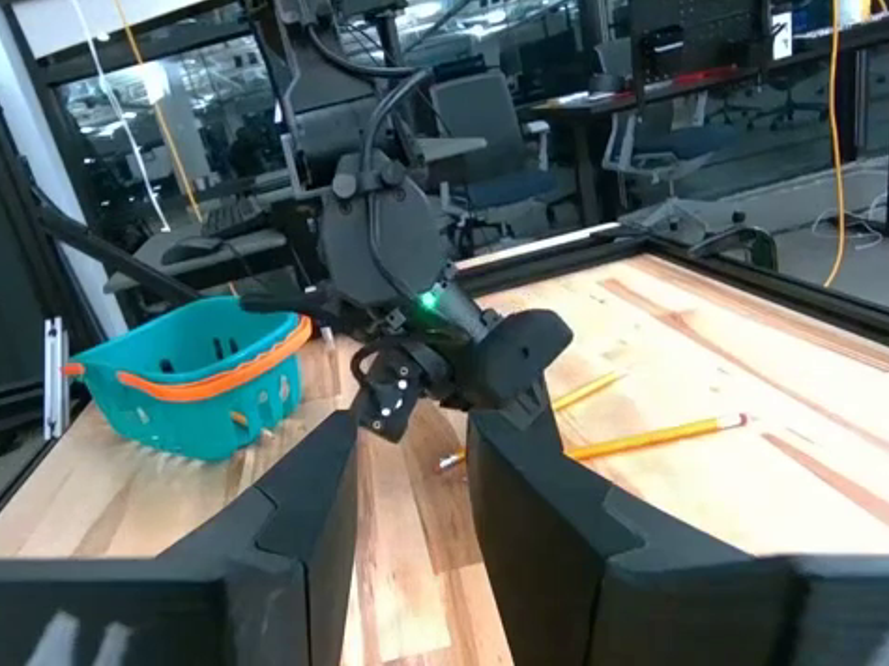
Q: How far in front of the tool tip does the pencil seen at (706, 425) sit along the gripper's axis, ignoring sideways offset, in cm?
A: 25.8 cm more.
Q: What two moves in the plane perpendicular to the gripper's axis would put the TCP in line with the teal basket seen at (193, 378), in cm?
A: Shift 13.9 cm to the left and 14.3 cm down.
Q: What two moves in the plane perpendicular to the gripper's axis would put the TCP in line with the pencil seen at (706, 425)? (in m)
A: In gripper coordinates, pointing the fingers straight at the pencil seen at (706, 425) calls for a shift of 0.220 m to the right and 0.145 m down.
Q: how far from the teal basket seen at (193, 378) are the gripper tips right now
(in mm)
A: approx 384 mm
